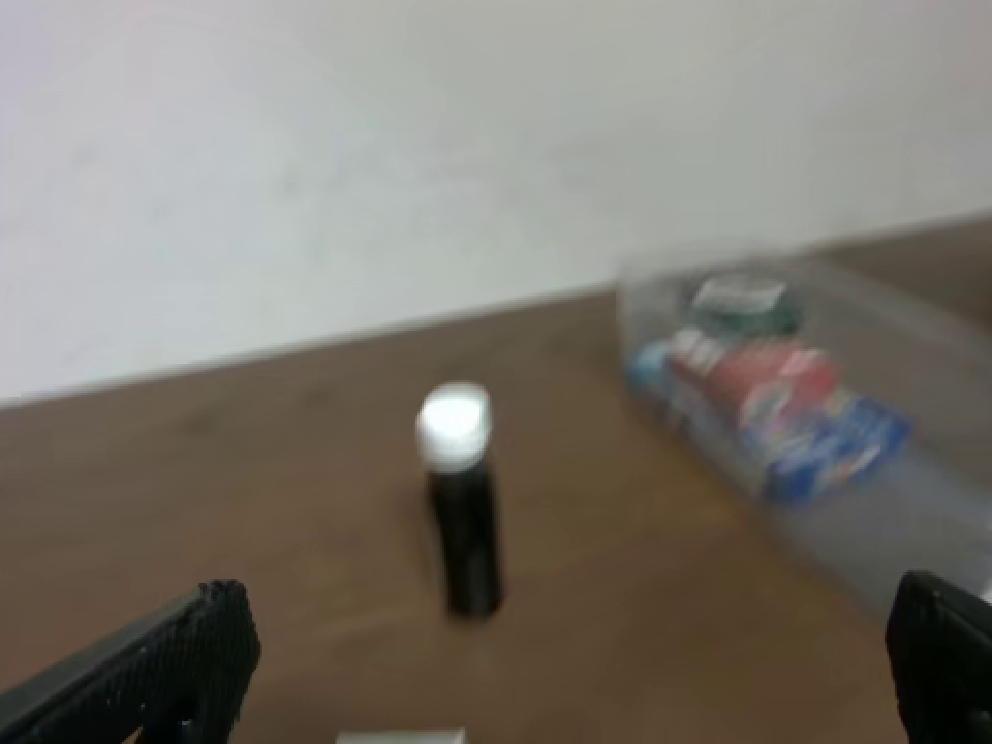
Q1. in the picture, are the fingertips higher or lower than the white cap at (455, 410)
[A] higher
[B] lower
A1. [B] lower

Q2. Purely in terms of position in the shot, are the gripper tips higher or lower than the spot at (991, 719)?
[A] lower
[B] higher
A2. [B] higher

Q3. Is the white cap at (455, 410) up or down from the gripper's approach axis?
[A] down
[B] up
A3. [A] down

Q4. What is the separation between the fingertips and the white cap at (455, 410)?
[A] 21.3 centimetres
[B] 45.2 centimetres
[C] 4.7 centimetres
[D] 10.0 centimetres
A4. [A] 21.3 centimetres

